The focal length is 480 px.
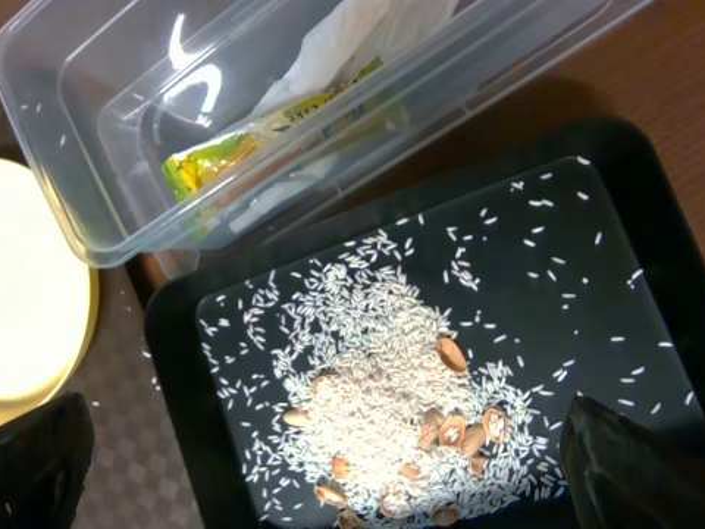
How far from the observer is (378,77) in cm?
17.4

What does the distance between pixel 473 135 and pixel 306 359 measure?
15.9 centimetres

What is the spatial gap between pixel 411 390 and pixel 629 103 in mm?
189

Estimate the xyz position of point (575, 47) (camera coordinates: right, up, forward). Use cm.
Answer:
(11.7, 11.5, 25.8)

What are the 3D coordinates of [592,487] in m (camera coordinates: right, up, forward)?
(0.043, -0.040, 0.088)

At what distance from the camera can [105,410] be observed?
1.012 feet

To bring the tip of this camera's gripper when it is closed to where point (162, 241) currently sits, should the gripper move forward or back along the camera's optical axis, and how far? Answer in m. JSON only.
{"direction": "forward", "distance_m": 0.106}

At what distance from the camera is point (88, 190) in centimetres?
23.1

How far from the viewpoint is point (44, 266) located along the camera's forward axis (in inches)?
12.49

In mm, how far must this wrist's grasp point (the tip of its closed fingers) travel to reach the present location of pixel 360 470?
197

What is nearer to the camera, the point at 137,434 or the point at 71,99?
the point at 71,99

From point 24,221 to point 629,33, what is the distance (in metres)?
0.393

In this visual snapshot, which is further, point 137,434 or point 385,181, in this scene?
point 137,434

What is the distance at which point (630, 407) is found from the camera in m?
0.247

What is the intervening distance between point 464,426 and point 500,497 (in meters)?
0.040

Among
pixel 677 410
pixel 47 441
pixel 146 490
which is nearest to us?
pixel 47 441

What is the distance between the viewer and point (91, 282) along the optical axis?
0.970ft

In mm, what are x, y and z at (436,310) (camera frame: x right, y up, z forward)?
(46, -25, 267)

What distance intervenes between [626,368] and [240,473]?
0.731ft

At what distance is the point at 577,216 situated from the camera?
9.99 inches

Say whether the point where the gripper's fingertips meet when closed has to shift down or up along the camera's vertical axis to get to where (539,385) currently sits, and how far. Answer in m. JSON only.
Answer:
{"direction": "down", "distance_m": 0.029}

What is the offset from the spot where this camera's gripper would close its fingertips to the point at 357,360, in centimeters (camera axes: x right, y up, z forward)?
(0.9, -2.1, 18.1)

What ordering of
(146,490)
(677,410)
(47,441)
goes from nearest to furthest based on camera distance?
(47,441)
(677,410)
(146,490)

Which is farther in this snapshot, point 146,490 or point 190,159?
point 146,490

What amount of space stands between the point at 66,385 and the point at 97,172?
0.519 feet

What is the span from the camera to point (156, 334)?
26.8 centimetres

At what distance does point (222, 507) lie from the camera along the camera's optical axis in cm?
27.1
